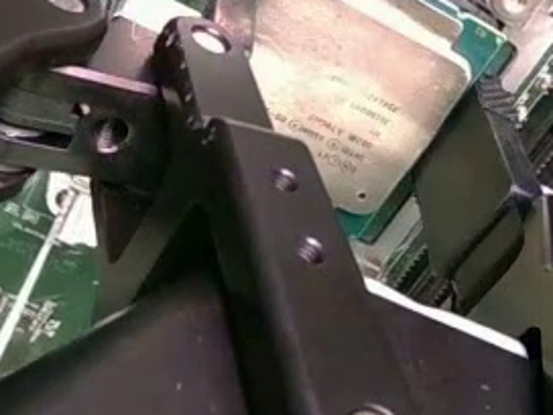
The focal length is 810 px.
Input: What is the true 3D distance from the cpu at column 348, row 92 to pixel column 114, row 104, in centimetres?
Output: Roughly 5.2 cm in a straight line.
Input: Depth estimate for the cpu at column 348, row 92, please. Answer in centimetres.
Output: Estimated at 14.6 cm.
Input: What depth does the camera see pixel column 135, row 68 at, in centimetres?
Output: Roughly 11.4 cm from the viewpoint.
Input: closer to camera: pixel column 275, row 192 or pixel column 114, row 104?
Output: Pixel column 275, row 192.
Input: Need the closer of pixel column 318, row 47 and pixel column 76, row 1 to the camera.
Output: Pixel column 76, row 1.
